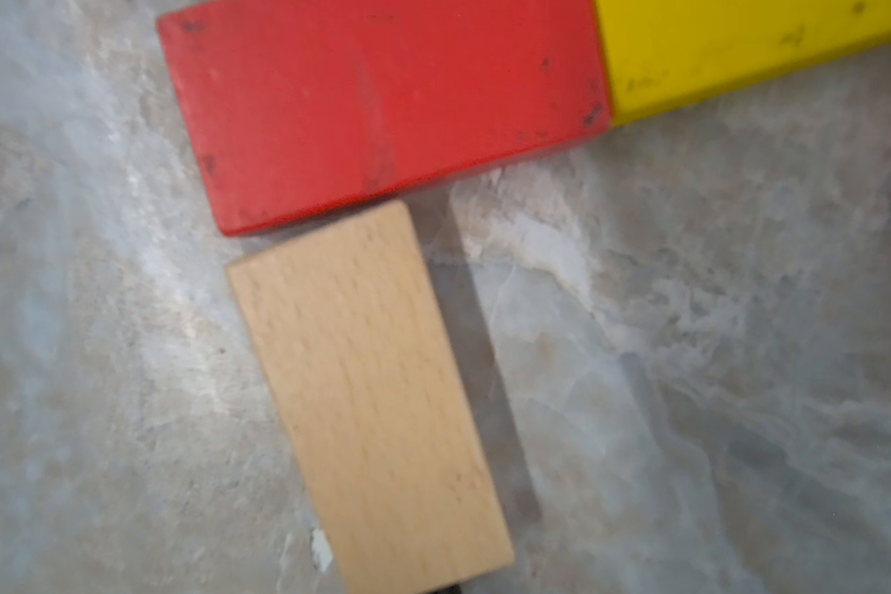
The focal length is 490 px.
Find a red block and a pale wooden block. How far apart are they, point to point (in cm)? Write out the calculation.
Red block: pixel (412, 66), depth ≈ 7.0 cm
Pale wooden block: pixel (335, 294), depth ≈ 7.4 cm
Offset across the image ≈ 3.3 cm
Depth offset = 7.4 - 7.0 = 0.4 cm
Distance = √(offset across the image² + depth offset²) = √(3.3² + 0.4²) = 3.3 cm
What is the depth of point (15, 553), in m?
0.095
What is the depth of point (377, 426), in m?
0.076
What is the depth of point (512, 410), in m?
0.093
